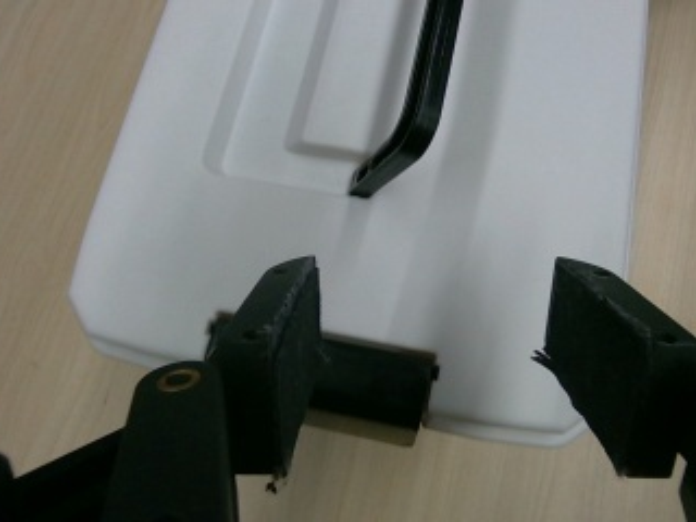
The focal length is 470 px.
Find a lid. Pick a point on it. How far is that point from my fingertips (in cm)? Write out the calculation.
Where the fingertips would meet: pixel (433, 292), depth ≈ 11.4 cm
Lid: pixel (499, 164), depth ≈ 15.3 cm
Forward = object depth - fingertip depth = 15.3 - 11.4 = 3.9 cm
Right of the fingertips ≈ 2.5 cm
Down from the fingertips ≈ -3.9 cm
Straight-line distance = sqrt(forward^2 + right^2 + down^2) = sqrt(3.9^2 + 2.5^2 + (-3.9)^2) = 6.1 cm
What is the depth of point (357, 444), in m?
0.27
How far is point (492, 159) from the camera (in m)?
0.15
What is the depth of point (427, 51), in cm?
12.2
